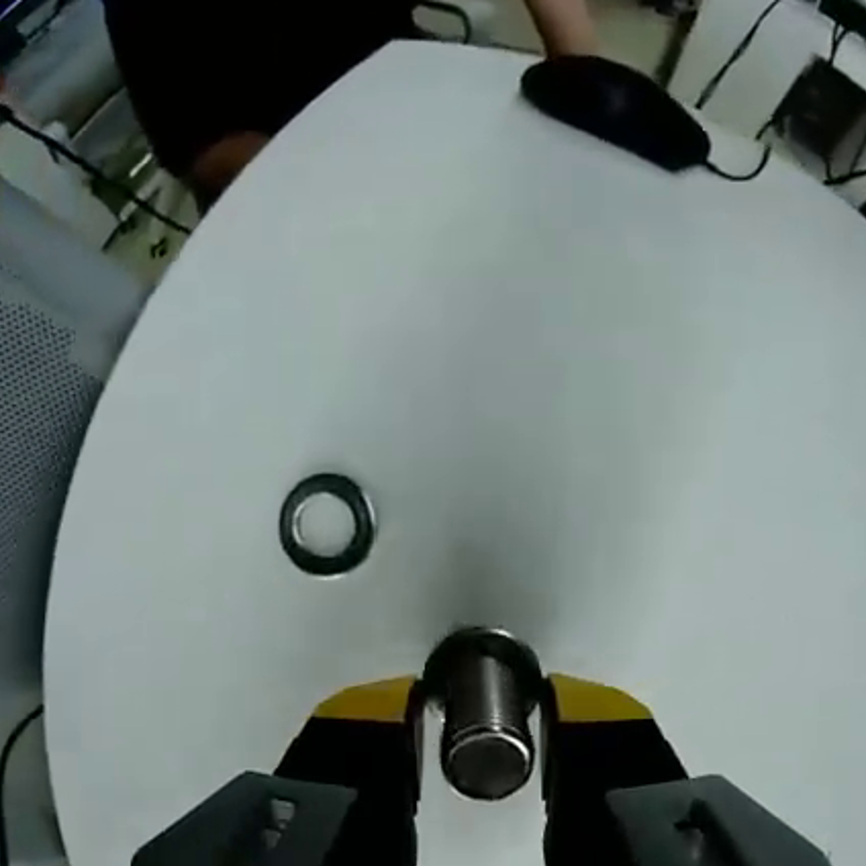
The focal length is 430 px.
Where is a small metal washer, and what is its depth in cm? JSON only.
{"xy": [333, 485], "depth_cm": 14.5}
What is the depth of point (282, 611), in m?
0.142
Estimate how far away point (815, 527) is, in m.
0.142
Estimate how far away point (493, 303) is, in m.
0.155
